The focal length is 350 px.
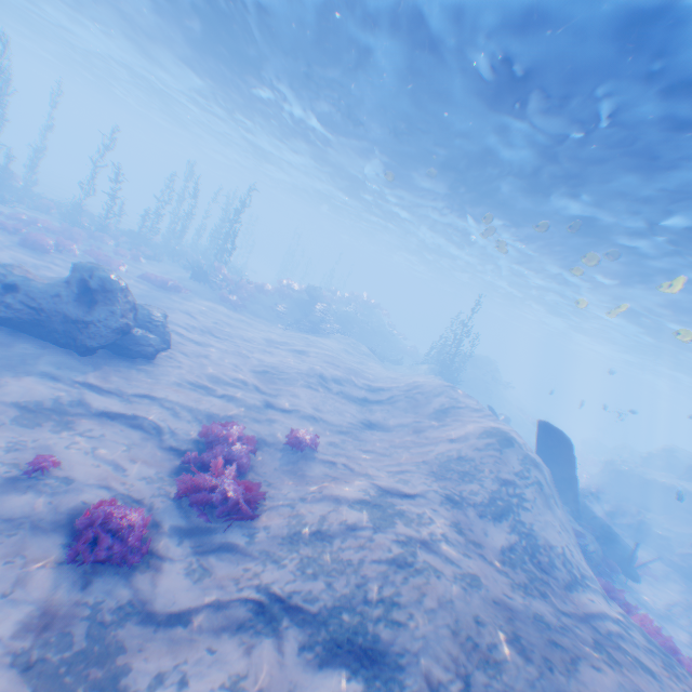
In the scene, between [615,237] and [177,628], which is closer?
[177,628]

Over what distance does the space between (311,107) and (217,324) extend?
508 inches

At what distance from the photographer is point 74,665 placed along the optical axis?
4.09 m

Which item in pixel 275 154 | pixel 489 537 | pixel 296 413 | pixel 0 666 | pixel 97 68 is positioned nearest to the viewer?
pixel 0 666

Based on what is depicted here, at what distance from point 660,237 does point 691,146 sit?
20.6ft

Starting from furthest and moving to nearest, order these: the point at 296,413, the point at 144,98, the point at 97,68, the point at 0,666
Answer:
the point at 144,98, the point at 97,68, the point at 296,413, the point at 0,666

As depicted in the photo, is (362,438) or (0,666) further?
(362,438)

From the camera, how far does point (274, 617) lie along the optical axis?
519 cm

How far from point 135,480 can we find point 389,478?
19.9ft

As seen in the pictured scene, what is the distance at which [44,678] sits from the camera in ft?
12.8

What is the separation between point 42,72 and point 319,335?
77072 millimetres

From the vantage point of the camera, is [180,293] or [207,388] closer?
[207,388]

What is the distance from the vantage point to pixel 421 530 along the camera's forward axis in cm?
743

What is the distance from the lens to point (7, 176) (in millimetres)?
23516

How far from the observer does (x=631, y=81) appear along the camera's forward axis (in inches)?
329

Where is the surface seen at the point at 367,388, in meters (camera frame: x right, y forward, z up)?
(1.03, 16.92, -2.09)

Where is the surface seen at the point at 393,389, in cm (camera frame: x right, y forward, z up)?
(234, 1723, -218)

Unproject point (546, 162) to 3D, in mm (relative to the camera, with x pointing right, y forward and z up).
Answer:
(7654, 13203, 6994)

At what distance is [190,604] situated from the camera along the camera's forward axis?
5.16 metres

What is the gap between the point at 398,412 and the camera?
15.2 m

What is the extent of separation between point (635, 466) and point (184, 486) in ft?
102

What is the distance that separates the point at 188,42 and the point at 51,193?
23024 mm

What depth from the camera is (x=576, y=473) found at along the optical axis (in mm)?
27891
